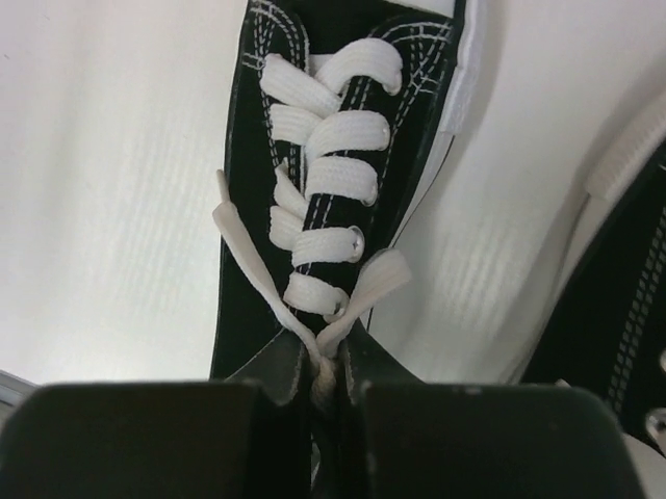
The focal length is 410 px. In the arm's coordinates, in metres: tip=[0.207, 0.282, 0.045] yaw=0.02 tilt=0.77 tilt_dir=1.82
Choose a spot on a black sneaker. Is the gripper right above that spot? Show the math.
Black sneaker: at (352, 93)
Where the gripper would land: (343, 286)
Gap right in the picture ≈ 0.014 m
Gap up in the picture ≈ 0.068 m
Picture right, in the arm's axes = (cos(yaw), sin(yaw)) = (cos(0.02), sin(0.02)) = (1.000, 0.020)
Picture up, in the arm's axes = (-sin(yaw), cos(yaw)) = (-0.020, 1.000)
Move = gap right · picture right + gap up · picture up = 0.014 · (1.000, 0.020) + 0.068 · (-0.020, 1.000) = (0.013, 0.068) m
Goal = tip + move = (0.207, 0.282) + (0.013, 0.068) = (0.220, 0.350) m
Distance to move = √(0.013² + 0.068²) = 0.069 m
Lined up (within 0.02 m)? 0.069 ≥ 0.02, so no
